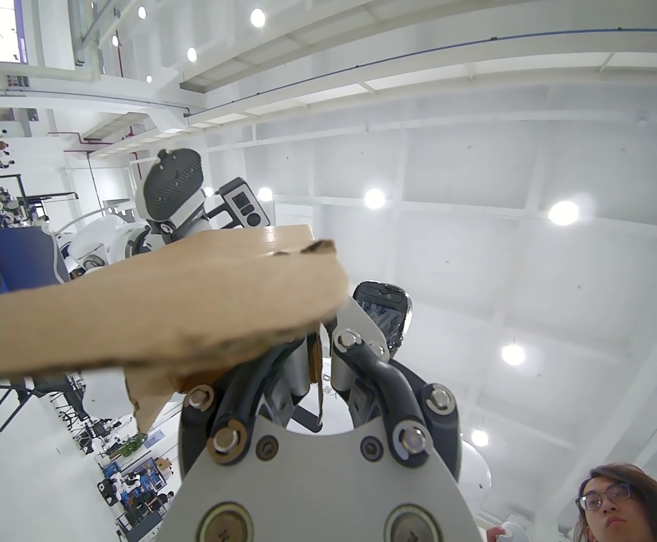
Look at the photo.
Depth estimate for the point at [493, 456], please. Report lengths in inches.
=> Roughly 213.8in from the viewpoint.
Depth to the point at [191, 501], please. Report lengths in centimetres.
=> I'd say 5.0cm.
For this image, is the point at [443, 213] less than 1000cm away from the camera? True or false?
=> True
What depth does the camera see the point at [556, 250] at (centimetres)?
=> The point at [556, 250] sits about 426.5cm away.
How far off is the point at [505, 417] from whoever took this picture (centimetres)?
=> Close to 518.7cm.
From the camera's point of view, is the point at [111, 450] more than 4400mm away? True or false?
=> True
